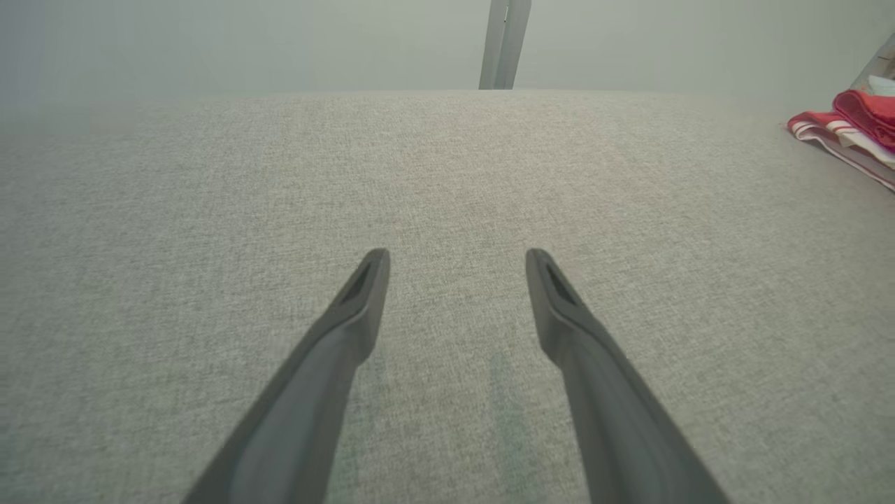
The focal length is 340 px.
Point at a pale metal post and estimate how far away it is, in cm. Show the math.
Location: (505, 43)
Edge pixels: (484, 41), (522, 47)
Span in pixels = sqrt((522 - 484)^2 + (47 - 41)^2) = 38 px
True span: about 7.2 cm
Distance from the camera = focal length * true span / span in pixels = 340 * 7.2 / 38 = 64.4 cm
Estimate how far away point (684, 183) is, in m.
0.23
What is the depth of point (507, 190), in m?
0.20
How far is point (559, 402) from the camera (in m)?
0.12
